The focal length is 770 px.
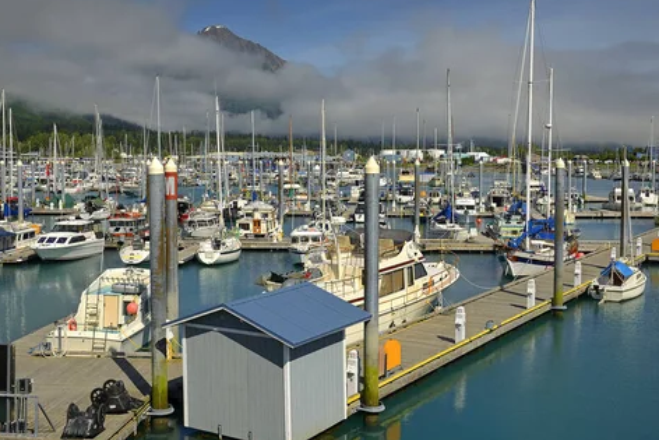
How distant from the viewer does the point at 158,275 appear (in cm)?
2009

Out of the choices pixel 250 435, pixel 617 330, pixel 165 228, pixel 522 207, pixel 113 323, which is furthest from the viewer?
pixel 522 207

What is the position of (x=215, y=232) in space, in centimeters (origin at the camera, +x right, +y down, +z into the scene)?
(-915, 101, 6158)

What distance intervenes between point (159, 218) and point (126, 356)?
5655 millimetres

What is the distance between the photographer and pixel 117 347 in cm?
2462

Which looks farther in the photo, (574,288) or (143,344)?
(574,288)

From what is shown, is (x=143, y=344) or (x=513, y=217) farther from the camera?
(x=513, y=217)

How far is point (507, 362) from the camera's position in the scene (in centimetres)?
2784

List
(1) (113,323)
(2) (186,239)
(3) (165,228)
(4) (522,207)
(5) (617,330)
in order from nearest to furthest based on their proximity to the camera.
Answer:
(3) (165,228) → (1) (113,323) → (5) (617,330) → (2) (186,239) → (4) (522,207)

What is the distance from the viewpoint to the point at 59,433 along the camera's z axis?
17.6 m

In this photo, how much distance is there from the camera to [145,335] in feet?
91.9

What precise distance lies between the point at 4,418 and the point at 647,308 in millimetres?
31002

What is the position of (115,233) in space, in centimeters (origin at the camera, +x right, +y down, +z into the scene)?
(-1698, 111, 6058)

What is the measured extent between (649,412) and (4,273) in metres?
41.5

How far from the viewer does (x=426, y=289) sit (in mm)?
32364

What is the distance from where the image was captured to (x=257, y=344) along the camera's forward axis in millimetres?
17320

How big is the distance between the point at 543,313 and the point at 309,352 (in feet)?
60.4

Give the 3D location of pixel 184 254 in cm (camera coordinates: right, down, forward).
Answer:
(-1010, 244, 5351)

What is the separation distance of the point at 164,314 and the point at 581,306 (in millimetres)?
23247

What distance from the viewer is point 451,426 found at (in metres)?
21.7

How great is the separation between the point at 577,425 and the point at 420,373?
4.64 metres

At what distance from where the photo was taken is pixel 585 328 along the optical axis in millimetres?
32934

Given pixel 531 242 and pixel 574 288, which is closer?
pixel 574 288
